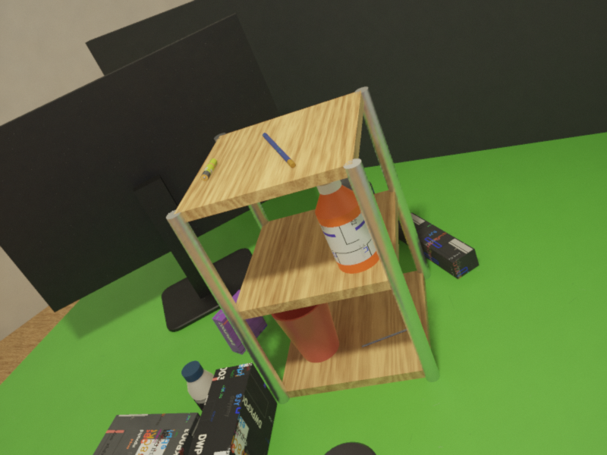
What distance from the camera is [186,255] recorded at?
1095 mm

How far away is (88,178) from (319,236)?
0.461m

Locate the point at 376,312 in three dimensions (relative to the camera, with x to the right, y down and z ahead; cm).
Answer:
(12.0, 13.9, 90.3)

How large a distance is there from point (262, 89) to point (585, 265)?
63.0 centimetres

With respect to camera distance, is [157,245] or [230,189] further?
[157,245]

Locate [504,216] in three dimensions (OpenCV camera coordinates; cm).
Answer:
(36.7, -2.0, 100.6)

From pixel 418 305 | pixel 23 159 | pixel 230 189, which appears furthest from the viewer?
pixel 23 159

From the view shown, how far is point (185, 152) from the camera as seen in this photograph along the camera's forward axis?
40.97 inches

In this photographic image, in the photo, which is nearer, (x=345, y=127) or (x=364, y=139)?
(x=345, y=127)

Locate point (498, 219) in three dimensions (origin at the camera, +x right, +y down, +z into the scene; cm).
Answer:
(35.6, -1.5, 100.5)

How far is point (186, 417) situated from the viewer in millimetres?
794

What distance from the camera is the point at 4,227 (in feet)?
3.248

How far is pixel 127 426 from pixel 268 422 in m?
0.215

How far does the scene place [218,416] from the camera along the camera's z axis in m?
0.731

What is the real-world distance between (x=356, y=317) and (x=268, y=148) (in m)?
0.338

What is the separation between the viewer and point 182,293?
119.1 cm

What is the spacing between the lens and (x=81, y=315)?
130.1 centimetres

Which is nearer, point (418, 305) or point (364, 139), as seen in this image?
point (418, 305)

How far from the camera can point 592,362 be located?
69.7 centimetres

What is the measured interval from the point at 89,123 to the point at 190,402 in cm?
51.0

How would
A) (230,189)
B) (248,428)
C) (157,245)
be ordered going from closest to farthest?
(230,189) → (248,428) → (157,245)

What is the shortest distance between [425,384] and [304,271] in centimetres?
23.0

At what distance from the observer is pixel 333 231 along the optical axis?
0.692 metres
